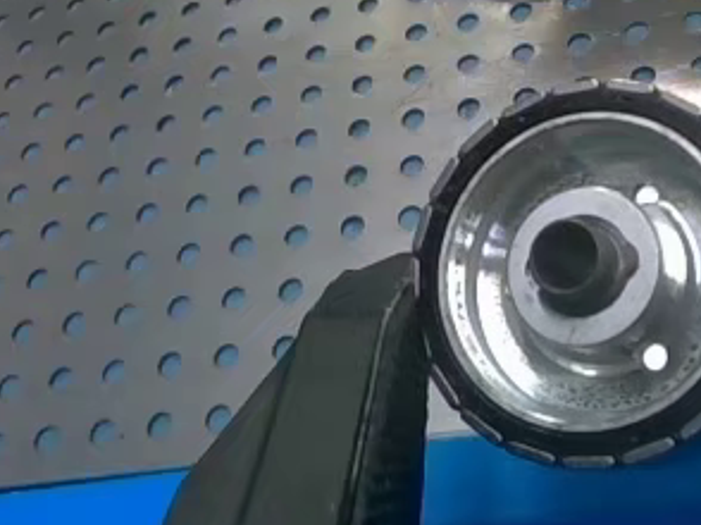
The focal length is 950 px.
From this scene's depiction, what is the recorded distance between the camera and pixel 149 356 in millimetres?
242

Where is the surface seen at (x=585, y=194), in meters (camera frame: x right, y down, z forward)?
(0.025, -0.007, 0.097)

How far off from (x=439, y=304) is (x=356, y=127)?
15.7 centimetres

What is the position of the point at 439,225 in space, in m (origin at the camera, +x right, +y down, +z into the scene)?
(0.010, -0.004, 0.106)

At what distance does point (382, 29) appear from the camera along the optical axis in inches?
10.53

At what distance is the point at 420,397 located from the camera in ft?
0.318

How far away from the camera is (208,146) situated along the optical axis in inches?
10.68

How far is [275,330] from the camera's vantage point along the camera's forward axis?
23.0 cm

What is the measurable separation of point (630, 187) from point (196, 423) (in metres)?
0.150

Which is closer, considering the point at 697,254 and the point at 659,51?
the point at 697,254

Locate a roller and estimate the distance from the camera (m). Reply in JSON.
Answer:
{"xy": [609, 275], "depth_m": 0.092}

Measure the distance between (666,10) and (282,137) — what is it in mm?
108

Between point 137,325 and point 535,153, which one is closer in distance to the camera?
point 535,153

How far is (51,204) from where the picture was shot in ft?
0.933

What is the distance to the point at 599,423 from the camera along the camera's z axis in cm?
9.3

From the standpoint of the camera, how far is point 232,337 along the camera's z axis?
23.4 centimetres

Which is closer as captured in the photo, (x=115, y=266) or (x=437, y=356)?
(x=437, y=356)

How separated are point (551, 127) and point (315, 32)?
185 mm
